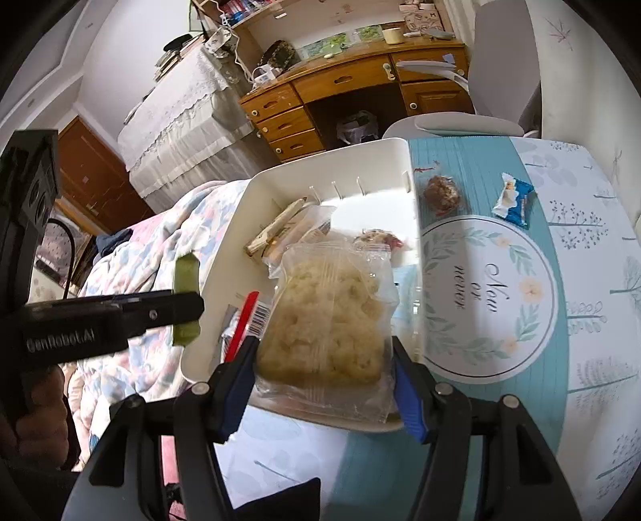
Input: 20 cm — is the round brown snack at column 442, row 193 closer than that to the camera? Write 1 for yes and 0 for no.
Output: 0
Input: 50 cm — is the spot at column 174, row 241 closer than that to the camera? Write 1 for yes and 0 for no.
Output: 0
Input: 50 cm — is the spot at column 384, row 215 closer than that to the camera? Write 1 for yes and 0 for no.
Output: 1
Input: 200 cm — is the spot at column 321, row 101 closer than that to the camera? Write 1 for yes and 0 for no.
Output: 1
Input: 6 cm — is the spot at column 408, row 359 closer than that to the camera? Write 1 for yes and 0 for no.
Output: 0
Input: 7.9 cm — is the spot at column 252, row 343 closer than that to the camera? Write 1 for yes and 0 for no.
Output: 0
